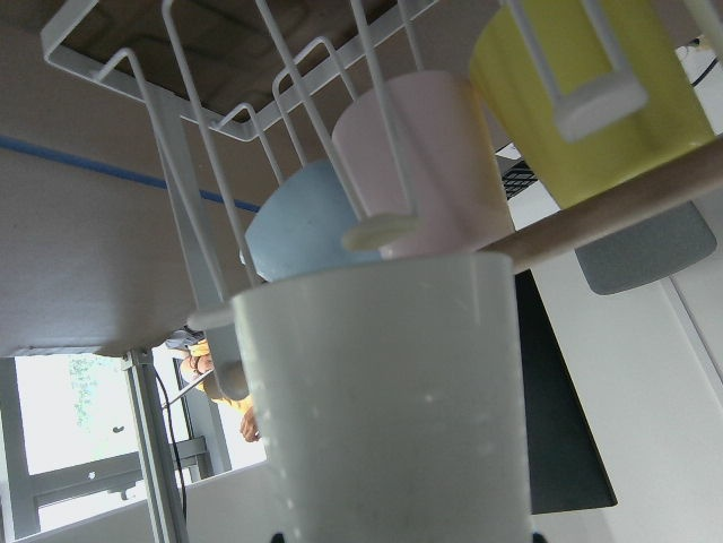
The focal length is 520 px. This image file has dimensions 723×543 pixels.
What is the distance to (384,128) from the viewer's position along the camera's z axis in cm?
22.2

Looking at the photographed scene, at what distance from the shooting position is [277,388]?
10.5cm

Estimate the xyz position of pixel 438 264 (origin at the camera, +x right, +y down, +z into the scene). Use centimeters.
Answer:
(1.4, -0.1, 9.7)

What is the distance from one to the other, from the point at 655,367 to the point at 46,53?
2.308m

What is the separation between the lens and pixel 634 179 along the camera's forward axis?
159 millimetres

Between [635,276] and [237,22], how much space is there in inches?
79.11

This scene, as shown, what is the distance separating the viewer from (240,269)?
59.2 centimetres

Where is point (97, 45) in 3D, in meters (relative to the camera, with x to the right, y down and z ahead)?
(-0.129, -0.109, 0.254)

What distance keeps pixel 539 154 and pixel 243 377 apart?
15.9 centimetres

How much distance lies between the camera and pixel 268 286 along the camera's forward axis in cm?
10.4

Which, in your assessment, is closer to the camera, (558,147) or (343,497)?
(343,497)

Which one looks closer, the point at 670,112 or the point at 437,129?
the point at 670,112

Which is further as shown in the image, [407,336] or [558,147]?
[558,147]

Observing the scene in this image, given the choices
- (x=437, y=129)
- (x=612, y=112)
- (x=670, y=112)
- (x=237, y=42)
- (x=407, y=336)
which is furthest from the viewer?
(x=237, y=42)

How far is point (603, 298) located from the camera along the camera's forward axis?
2226 millimetres

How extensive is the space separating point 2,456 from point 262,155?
1.881 meters

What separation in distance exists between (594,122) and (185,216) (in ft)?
0.655

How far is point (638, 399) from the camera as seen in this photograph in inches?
82.46

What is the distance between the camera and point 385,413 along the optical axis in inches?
3.74

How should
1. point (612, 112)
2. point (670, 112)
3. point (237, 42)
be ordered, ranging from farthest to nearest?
point (237, 42)
point (670, 112)
point (612, 112)

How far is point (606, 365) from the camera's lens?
7.174 feet

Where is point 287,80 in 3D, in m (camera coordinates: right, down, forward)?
(-0.046, -0.115, 0.318)

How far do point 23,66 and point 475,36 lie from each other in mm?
256
